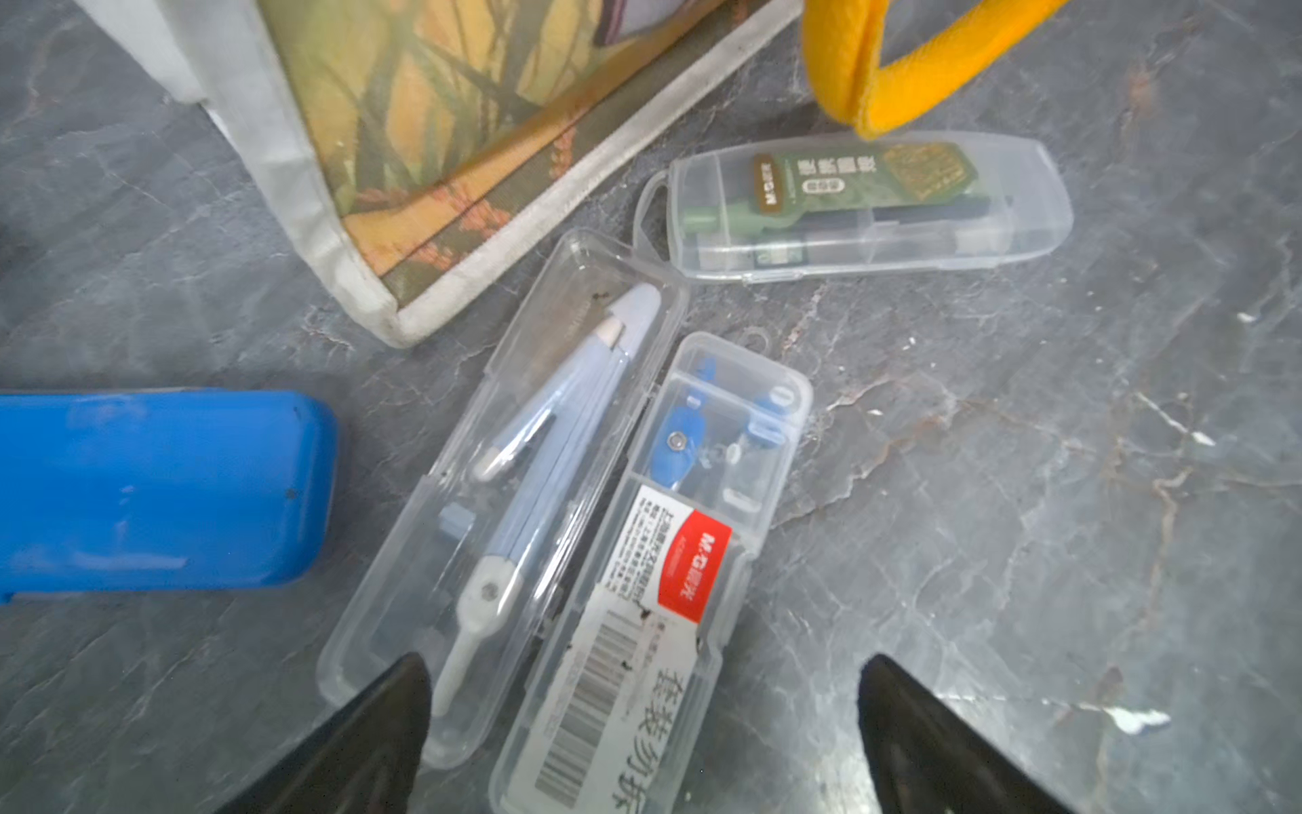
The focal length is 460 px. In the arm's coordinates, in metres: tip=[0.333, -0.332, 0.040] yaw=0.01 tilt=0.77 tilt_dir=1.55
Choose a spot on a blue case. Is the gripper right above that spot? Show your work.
Blue case: pixel (160, 490)
Spot straight below the gripper: (646, 652)
Gap right in the image: about -0.130 m
Gap up in the image: about 0.038 m
Image right, in the arm's axes = (cos(yaw), sin(yaw)) = (cos(0.01), sin(0.01)) = (1.000, 0.010)
Image up, in the arm's axes = (-sin(yaw), cos(yaw)) = (-0.010, 1.000)
Move = gap right * image right + gap up * image up = -0.130 * (1.000, 0.010) + 0.038 * (-0.010, 1.000) = (-0.130, 0.037) m
Goal = tip + move = (0.333, -0.332) + (-0.130, 0.037) = (0.203, -0.295) m
Distance to move = sqrt((-0.130)^2 + 0.037^2) = 0.135 m
Lined up (within 0.02 m)? 0.135 >= 0.02, so no
